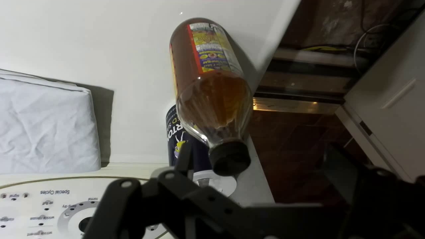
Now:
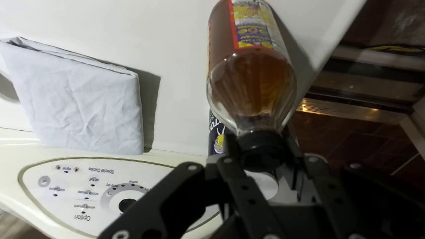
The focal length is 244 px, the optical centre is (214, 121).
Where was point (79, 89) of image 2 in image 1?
[25, 110]
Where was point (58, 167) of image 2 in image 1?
[4, 195]
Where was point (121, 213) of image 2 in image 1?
[82, 233]
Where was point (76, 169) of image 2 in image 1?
[25, 195]
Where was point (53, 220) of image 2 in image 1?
out of view
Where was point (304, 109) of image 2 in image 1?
[254, 108]
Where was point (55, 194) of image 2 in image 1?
[3, 226]
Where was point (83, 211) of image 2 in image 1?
[38, 238]
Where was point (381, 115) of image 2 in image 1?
[320, 107]
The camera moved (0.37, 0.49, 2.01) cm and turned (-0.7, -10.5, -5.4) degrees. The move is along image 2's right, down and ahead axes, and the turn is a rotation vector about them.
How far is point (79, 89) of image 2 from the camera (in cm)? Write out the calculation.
Same point in image 1: (25, 110)
Lens distortion: small
Without the rotation = (25, 110) rotated by (0.7, 10.5, 5.4) degrees = (90, 95)
Shift in x = 90 - 79 = 11 px
Pixels from centre = 90 - 214 = -124 px
Depth = (focal length * move right - pixels from centre * move ahead) / shift = (244 * 0.37 - (-124) * 2.01) / 11 = (90.28 - (-249.24)) / 11 = 339.52 / 11 = 30.9 cm
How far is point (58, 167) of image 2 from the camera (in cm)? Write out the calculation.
Same point in image 1: (4, 195)
Lens distortion: small
Without the rotation = (4, 195) rotated by (0.7, 10.5, 5.4) degrees = (67, 167)
Shift in x = 67 - 58 = 9 px, too small to triangulate
Estimated depth: about 41.6 cm
